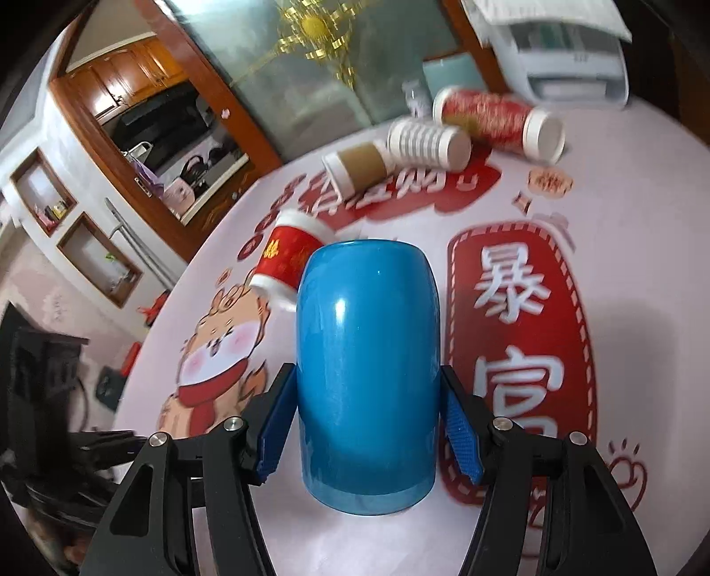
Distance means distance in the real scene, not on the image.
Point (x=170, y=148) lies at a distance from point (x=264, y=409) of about 2428 millimetres.
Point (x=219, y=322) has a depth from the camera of 328 millimetres.
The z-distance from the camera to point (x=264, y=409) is 85 millimetres.
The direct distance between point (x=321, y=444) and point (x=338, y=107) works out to 779 millimetres.
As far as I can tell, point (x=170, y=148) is 1469 millimetres from the camera.
